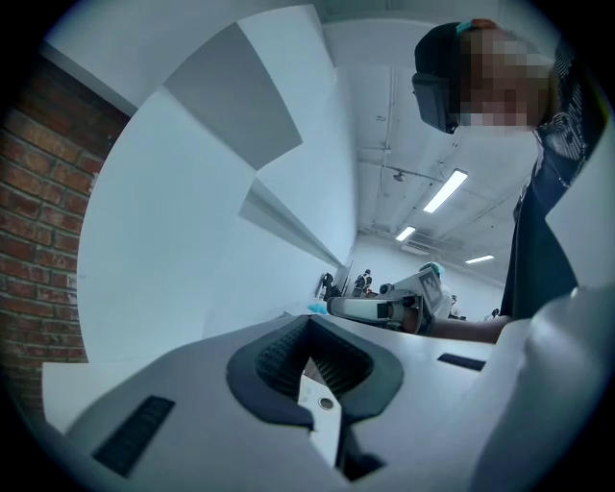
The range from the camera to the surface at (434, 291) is 18.0 cm.
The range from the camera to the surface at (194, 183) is 31.6 cm.
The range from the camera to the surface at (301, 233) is 143.3 cm.
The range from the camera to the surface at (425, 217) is 307.8 cm.
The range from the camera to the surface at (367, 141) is 171.0 cm.
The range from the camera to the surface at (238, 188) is 45.4 cm.
